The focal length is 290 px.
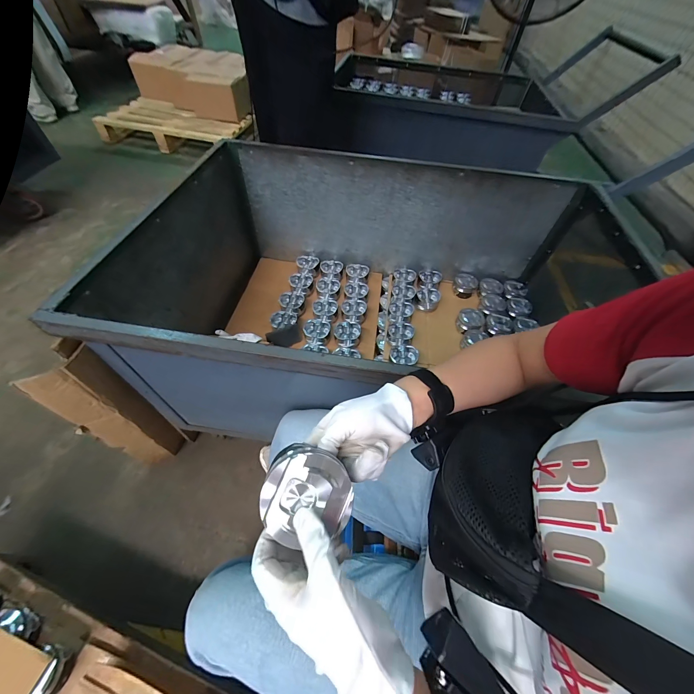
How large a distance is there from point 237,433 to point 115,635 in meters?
0.441

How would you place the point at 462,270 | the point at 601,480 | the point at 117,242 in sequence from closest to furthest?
the point at 601,480 → the point at 117,242 → the point at 462,270

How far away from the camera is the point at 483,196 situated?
2.772 feet

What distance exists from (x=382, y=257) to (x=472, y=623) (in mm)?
1000

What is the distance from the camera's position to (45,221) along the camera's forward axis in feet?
5.010

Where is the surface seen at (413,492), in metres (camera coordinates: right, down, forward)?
(0.098, 0.213, 0.426)

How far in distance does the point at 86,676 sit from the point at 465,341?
109.4 centimetres

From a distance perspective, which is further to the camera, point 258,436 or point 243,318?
point 243,318

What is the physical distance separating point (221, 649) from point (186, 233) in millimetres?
819

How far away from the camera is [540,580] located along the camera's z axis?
0.624ft

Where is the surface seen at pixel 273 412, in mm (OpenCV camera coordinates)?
(-165, 146, 654)

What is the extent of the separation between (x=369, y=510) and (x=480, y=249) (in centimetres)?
91.1

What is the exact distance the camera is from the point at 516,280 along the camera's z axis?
3.487 feet

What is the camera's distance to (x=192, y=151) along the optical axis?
2.040 m

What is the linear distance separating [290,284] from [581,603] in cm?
99.4

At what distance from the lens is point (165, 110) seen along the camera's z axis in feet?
6.695

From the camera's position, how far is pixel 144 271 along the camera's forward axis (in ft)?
2.091

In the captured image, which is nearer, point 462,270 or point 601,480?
point 601,480

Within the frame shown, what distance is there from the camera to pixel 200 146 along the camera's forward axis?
2.016 m

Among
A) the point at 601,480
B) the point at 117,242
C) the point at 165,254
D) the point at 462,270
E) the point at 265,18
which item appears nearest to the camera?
the point at 601,480

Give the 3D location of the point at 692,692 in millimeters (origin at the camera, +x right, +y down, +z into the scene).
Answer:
(147, 147, 125)

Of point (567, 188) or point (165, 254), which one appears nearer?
point (165, 254)

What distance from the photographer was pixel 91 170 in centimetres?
163.6
